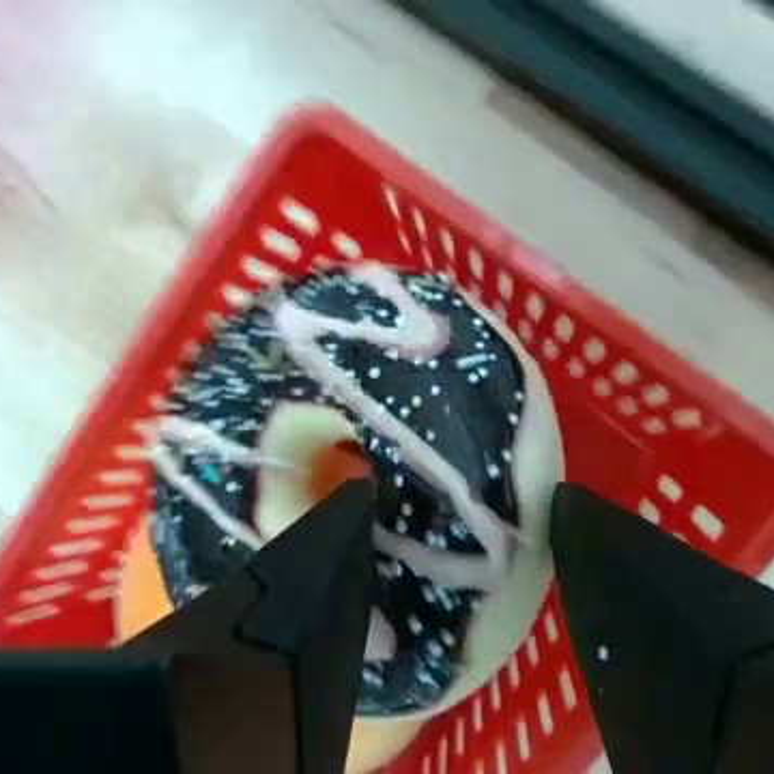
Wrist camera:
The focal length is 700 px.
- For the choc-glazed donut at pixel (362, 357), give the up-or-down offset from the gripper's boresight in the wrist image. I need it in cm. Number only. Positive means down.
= -2.1
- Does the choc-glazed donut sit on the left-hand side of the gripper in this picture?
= yes
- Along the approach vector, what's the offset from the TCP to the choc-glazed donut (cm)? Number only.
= 1.1
